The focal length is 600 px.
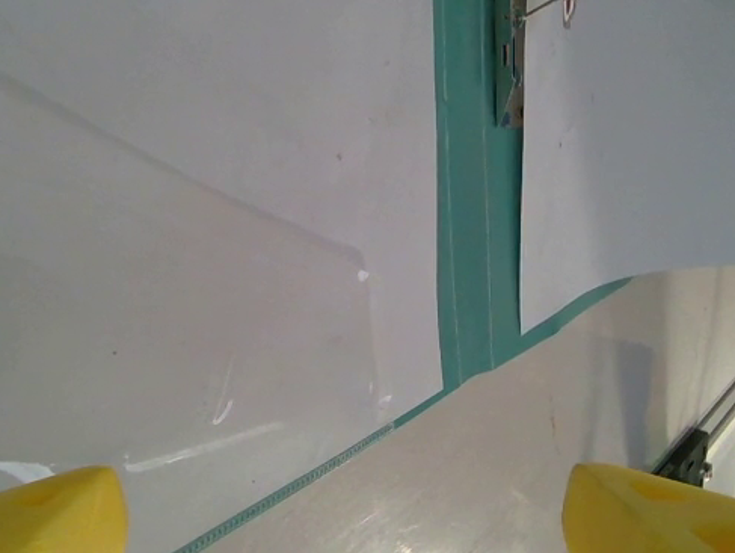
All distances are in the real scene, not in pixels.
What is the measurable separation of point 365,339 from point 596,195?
0.581 feet

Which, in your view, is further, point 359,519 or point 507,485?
point 507,485

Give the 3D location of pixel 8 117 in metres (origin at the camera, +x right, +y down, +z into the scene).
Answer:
(-0.076, -0.034, 0.120)

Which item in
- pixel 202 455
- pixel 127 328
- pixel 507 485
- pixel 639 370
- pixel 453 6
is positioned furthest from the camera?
pixel 639 370

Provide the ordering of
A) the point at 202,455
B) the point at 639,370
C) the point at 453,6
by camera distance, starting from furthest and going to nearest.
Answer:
the point at 639,370
the point at 453,6
the point at 202,455

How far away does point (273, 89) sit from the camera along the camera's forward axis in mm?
166

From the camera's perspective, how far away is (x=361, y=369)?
0.213 metres

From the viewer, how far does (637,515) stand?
75mm

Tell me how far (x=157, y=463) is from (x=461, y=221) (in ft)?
0.472

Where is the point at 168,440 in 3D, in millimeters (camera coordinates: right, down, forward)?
(-55, 45, 161)

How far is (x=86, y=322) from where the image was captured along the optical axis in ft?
0.458

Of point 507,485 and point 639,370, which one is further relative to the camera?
point 639,370

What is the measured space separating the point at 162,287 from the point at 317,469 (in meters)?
0.091

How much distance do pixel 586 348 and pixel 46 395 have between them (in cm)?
29.6

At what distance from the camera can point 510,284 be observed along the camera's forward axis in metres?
0.276

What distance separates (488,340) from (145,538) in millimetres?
165

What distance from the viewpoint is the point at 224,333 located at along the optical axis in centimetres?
16.8

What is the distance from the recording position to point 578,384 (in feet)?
1.152

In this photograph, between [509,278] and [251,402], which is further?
[509,278]

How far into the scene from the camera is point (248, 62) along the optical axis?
159mm

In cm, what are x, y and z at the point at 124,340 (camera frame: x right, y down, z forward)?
(-6.2, 1.6, 14.7)

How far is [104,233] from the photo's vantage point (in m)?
0.139

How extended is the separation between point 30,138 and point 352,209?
0.326ft
